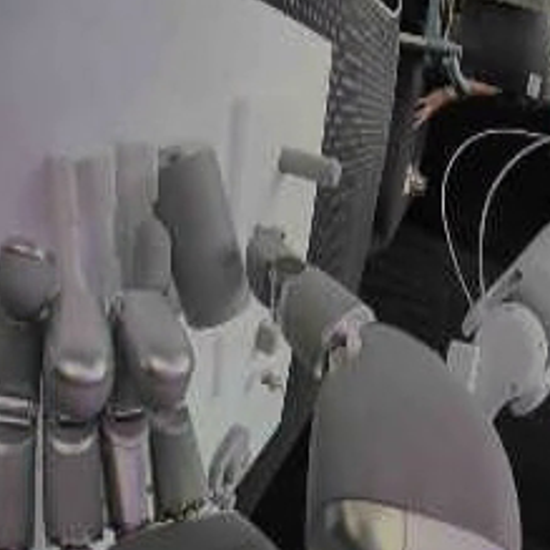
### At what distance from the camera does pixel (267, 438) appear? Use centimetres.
43.1 cm.

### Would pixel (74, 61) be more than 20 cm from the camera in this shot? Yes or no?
No.

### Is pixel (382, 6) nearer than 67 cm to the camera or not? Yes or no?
Yes.

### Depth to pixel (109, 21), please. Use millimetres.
107 mm.

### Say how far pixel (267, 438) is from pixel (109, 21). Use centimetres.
41.6 cm.

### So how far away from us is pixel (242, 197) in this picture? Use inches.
8.5 in.

